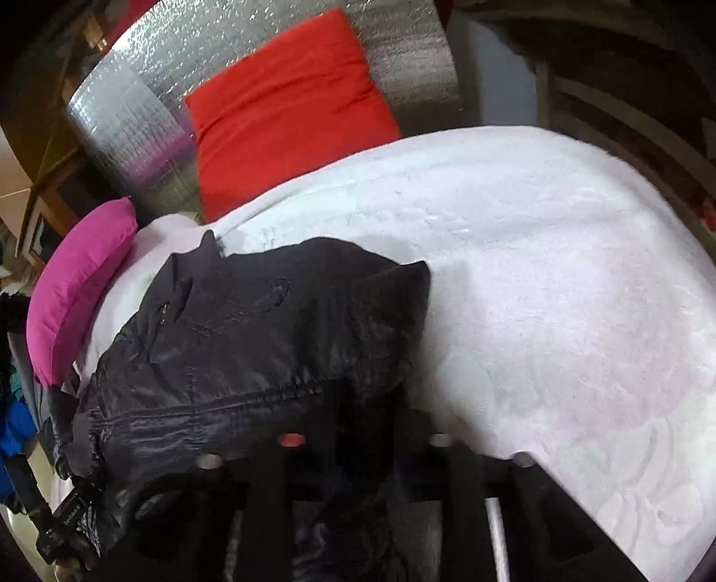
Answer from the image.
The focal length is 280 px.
The camera is separated from the point at (x=140, y=237) by 36 centimeters.
Seen from the camera, of the point at (x=317, y=460) and the point at (x=254, y=134) the further one is the point at (x=254, y=134).
The depth of the point at (x=193, y=338) minus the depth of the point at (x=393, y=338) comes out to 8 centimeters.
